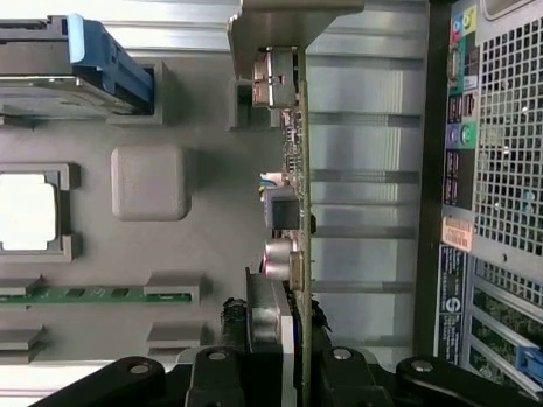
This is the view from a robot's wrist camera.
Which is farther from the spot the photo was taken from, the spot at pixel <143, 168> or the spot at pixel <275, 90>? Between the spot at pixel <275, 90> and the spot at pixel <143, 168>, the one that lies farther from the camera is the spot at pixel <143, 168>.
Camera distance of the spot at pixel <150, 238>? From the lens, the spot at pixel <150, 238> is about 31.2 cm away.
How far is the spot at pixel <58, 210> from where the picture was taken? The z-distance from the camera to the spot at pixel <58, 210> is 29.5 cm.
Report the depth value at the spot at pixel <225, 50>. Measured from the camera, the spot at pixel <225, 50> is 30.8 cm away.
